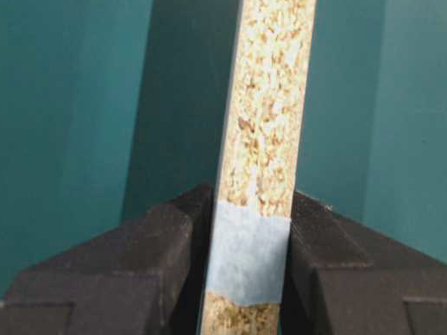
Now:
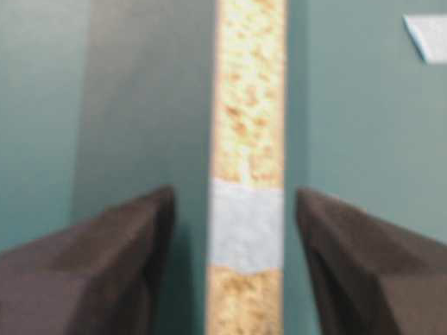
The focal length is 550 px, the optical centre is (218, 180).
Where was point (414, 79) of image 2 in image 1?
out of view
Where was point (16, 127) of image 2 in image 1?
out of view
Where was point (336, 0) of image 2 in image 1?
out of view
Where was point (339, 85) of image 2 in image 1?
out of view
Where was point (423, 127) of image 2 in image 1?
out of view
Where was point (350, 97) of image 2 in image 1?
out of view
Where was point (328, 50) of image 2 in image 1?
out of view
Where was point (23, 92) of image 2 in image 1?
out of view
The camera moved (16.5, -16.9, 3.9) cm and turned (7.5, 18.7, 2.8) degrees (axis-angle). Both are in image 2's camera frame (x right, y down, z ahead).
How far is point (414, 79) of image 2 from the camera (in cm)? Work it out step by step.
Same point in image 1: out of view, so can't triangulate
Depth by eye ≈ 21.4 cm
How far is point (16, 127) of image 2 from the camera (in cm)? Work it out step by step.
Same point in image 1: out of view, so can't triangulate
Depth by eye ≈ 19.2 cm
